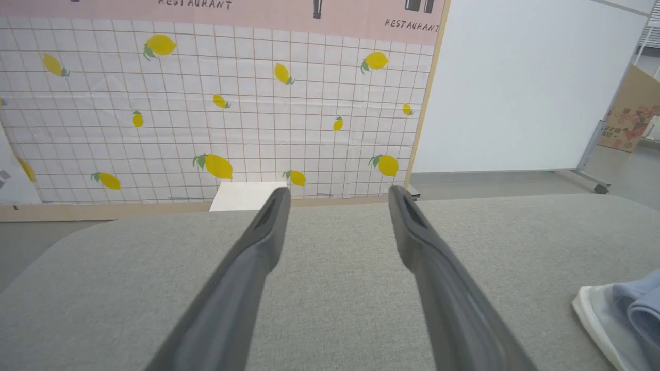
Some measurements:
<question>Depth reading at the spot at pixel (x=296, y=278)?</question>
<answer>Maybe 10.0 inches.</answer>
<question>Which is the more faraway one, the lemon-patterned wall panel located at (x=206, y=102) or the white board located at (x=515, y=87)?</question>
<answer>The white board sits farther back.</answer>
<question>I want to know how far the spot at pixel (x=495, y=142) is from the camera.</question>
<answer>Looks like 44.1 inches.</answer>
